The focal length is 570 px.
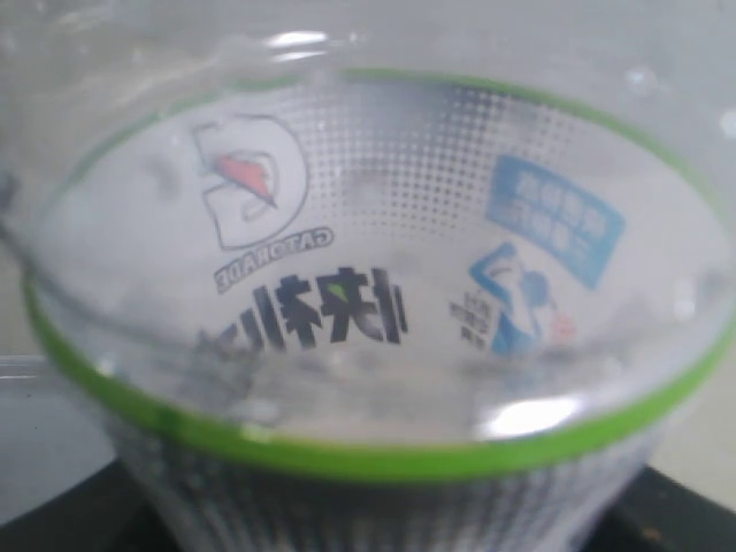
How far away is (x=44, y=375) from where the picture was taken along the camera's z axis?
32.0cm

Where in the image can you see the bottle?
(368, 288)

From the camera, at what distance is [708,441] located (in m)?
0.285

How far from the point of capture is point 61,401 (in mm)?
304

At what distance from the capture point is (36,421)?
0.961 feet

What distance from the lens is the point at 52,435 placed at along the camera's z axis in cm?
28.6

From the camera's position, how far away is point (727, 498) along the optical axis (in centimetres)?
25.9
